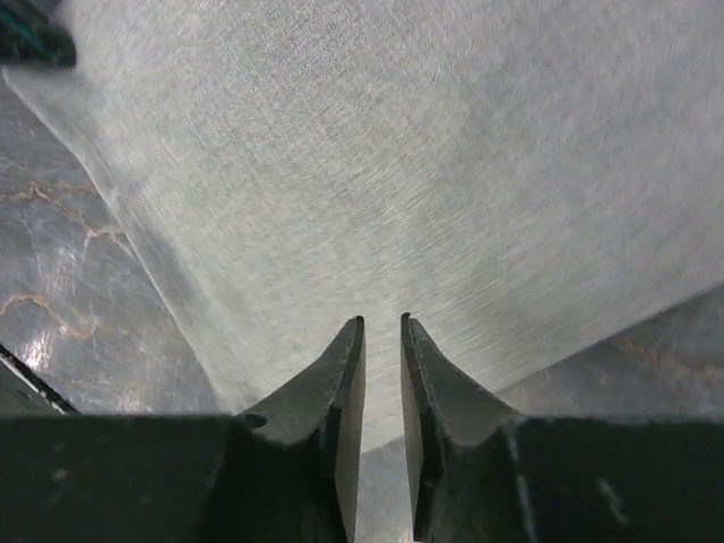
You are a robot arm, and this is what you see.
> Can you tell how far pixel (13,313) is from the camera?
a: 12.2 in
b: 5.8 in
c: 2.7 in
a
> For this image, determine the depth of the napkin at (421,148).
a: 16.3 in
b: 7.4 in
b
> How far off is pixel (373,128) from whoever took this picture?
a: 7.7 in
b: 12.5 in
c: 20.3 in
a
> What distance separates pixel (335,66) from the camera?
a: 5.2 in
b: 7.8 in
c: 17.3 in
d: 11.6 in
b
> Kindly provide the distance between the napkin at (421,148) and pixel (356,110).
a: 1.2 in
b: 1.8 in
a
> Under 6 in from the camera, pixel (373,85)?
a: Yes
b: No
b
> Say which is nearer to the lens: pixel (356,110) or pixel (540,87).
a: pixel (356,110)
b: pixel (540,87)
b
